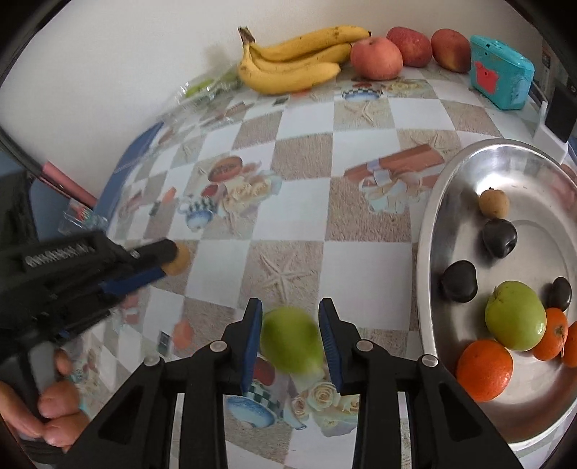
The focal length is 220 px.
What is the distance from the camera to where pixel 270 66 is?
0.269 metres

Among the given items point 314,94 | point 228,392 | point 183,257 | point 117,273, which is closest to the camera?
point 228,392

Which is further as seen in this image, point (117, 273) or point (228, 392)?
point (117, 273)

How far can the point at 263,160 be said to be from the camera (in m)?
0.230

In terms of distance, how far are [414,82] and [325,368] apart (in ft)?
1.107

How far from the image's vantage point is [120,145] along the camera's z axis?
0.604m

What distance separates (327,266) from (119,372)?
315 mm

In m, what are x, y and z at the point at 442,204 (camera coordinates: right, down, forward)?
(0.098, -0.028, 0.112)

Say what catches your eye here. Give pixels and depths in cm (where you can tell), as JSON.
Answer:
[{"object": "steel tray", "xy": [431, 231], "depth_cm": 10.8}, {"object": "green apple", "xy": [515, 316]}, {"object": "teal toy box", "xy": [500, 70]}, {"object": "small brown fruit", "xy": [493, 204]}, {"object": "green fruit", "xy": [291, 339]}]

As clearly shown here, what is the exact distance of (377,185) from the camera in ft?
0.546

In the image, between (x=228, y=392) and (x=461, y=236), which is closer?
(x=228, y=392)

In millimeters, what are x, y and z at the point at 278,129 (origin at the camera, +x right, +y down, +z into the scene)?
(-11, -143, 239)

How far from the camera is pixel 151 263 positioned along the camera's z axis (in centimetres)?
13.0

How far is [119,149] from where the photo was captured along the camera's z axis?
623 mm

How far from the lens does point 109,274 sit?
10.0cm

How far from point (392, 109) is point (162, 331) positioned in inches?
13.73

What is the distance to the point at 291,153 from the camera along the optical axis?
217mm

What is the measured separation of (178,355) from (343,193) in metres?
0.215
